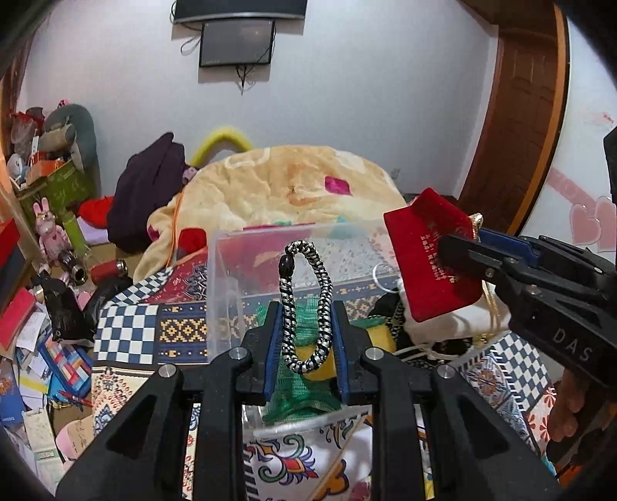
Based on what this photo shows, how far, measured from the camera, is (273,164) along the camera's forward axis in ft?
2.262

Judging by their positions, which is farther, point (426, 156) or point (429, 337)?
point (426, 156)

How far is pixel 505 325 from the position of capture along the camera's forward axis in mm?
123

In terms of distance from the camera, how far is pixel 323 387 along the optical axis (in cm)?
14.5

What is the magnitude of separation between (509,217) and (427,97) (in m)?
1.183

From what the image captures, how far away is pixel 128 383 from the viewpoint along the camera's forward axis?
14.3cm

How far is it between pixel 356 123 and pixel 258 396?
1663 mm

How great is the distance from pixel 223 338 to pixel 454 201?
254.2 centimetres

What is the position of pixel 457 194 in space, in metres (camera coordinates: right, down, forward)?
(1.526, -0.561, 2.054)

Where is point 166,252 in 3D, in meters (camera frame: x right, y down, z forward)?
(-0.316, 0.007, 0.459)

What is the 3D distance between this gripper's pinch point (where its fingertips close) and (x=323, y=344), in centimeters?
2.7

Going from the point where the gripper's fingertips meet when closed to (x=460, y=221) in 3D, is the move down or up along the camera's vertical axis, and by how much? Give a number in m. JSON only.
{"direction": "up", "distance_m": 0.051}

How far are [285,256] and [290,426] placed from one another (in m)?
0.090

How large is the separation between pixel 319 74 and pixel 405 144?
2.841 feet

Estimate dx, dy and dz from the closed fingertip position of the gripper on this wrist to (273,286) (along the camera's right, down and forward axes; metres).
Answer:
(-0.037, 0.004, 0.115)

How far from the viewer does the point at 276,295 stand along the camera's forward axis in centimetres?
24.3

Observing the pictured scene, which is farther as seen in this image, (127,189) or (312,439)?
(127,189)

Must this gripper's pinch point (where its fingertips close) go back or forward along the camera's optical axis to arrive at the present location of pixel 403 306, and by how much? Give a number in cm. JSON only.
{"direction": "forward", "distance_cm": 7.0}

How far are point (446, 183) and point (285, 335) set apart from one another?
241.6 cm

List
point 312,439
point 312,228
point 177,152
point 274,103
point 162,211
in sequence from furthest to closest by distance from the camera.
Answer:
point 274,103 → point 177,152 → point 162,211 → point 312,228 → point 312,439

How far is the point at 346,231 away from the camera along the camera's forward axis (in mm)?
223

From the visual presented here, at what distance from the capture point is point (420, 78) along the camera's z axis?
49.36 inches

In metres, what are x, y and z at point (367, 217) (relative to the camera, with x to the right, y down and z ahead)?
(0.149, -0.080, 0.594)

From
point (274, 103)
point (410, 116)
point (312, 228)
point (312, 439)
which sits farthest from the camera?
point (410, 116)

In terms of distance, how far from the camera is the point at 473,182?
5.971 ft

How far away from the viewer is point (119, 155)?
1062mm
